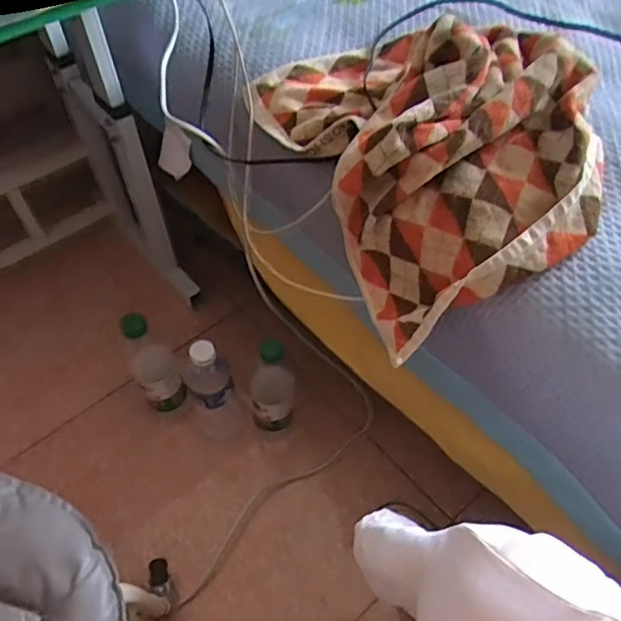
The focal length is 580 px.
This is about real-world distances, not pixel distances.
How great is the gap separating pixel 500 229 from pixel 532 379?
0.141m

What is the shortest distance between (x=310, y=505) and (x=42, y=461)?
0.412 m

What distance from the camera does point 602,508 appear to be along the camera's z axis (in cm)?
54.5

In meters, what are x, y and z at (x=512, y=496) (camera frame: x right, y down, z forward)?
(0.228, 0.210, 0.643)

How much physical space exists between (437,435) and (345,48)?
474mm

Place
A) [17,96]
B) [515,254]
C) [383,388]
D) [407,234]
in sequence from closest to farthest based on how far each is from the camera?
1. [515,254]
2. [407,234]
3. [383,388]
4. [17,96]

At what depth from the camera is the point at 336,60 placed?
0.677 metres

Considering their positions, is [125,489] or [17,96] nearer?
[125,489]

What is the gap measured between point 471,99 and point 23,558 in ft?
1.954

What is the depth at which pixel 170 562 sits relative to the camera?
809 millimetres

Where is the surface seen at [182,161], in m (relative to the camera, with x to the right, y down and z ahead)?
(-0.180, -0.208, 0.832)

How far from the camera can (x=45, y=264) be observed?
1091mm

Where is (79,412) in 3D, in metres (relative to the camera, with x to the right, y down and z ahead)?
(-0.370, 0.164, 0.949)

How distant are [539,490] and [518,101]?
1.302ft

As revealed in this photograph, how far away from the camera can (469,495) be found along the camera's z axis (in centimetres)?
84.4

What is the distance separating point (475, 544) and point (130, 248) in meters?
0.894

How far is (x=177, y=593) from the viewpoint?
2.549 feet

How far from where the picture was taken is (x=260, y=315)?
102.6 cm

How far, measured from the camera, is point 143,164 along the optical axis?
2.761 ft

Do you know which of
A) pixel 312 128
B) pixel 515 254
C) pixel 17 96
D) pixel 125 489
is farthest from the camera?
pixel 17 96

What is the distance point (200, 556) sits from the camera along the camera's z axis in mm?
805

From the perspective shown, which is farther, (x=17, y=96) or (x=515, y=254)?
(x=17, y=96)

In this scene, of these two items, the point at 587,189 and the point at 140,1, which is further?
the point at 140,1
